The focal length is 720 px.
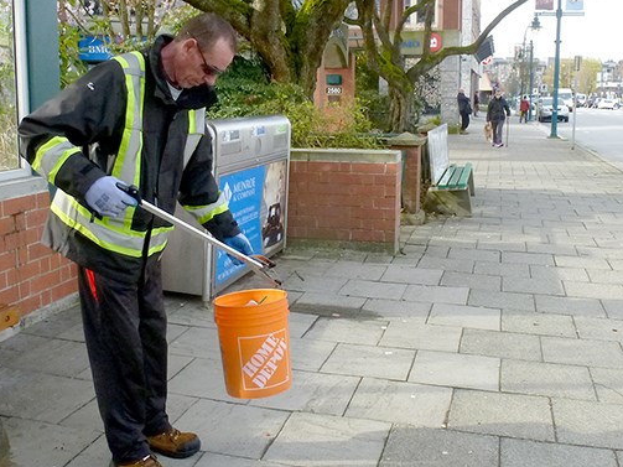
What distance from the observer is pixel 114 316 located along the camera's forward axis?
9.30ft

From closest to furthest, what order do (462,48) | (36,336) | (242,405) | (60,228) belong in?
1. (60,228)
2. (242,405)
3. (36,336)
4. (462,48)

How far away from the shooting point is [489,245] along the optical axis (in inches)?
301

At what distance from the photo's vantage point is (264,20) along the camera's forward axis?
27.7 feet

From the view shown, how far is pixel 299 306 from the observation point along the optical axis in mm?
5395

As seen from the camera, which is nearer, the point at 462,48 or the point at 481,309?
the point at 481,309

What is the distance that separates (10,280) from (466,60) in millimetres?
34297

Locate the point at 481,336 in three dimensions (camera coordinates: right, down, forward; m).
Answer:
(1.12, 0.67, 4.79)

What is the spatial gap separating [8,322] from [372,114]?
610 inches

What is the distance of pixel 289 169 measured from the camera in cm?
695

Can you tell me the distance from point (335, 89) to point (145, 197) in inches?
761

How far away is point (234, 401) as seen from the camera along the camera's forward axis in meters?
3.76

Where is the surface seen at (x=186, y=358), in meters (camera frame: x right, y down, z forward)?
(-0.73, 0.73, 4.32)

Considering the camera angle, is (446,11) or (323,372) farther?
(446,11)

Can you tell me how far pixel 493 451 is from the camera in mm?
3265

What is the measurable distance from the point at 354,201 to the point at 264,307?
4.20m

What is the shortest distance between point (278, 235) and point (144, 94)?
4.11m

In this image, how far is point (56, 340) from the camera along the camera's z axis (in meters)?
4.54

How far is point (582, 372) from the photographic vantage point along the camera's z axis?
13.7 ft

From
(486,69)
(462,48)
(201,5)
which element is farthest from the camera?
(486,69)

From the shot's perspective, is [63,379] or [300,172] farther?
[300,172]

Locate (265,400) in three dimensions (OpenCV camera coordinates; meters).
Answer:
(-0.23, 0.85, 3.78)

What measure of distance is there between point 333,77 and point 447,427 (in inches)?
764
